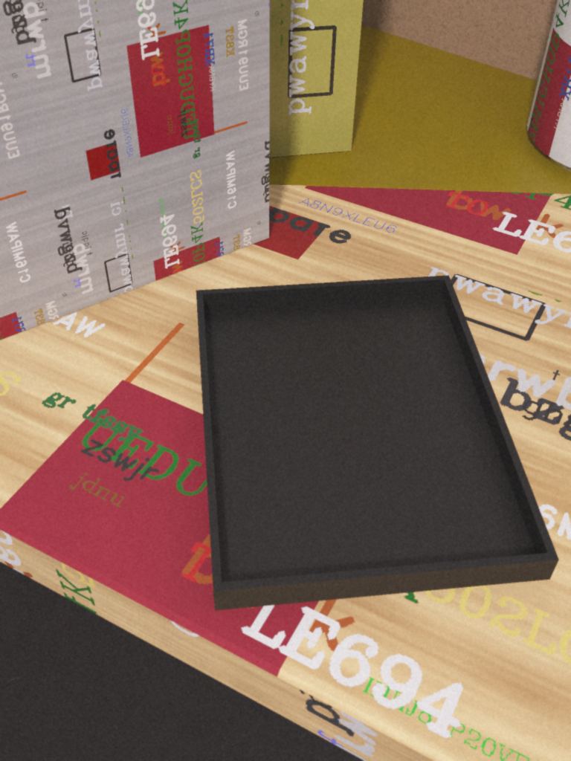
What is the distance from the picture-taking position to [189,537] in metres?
0.28

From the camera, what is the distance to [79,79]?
0.29m

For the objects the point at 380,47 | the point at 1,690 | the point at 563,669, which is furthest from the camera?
the point at 1,690

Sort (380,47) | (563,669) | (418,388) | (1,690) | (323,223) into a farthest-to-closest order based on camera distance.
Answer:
(1,690)
(380,47)
(323,223)
(418,388)
(563,669)

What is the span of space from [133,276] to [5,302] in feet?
0.18

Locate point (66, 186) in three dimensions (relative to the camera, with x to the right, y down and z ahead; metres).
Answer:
(-0.082, -0.073, 0.316)

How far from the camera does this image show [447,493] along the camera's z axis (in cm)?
28.9

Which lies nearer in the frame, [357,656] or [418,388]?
[357,656]

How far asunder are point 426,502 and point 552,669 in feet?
0.22

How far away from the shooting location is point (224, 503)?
0.936 ft

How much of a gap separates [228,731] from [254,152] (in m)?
0.78

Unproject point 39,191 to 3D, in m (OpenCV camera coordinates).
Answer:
(-0.091, -0.070, 0.310)

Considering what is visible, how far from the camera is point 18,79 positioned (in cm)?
28.0

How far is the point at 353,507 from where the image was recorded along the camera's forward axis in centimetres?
28.5

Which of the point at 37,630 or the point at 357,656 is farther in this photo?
the point at 37,630

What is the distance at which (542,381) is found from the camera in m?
0.33

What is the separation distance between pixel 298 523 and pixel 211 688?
777 mm

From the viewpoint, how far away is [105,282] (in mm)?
355

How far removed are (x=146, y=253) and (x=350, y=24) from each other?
0.15 m

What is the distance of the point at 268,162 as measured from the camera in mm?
364

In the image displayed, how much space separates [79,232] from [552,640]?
0.742 ft

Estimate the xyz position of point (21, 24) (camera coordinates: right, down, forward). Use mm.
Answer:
(-85, -114, 269)

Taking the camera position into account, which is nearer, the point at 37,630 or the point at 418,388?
the point at 418,388
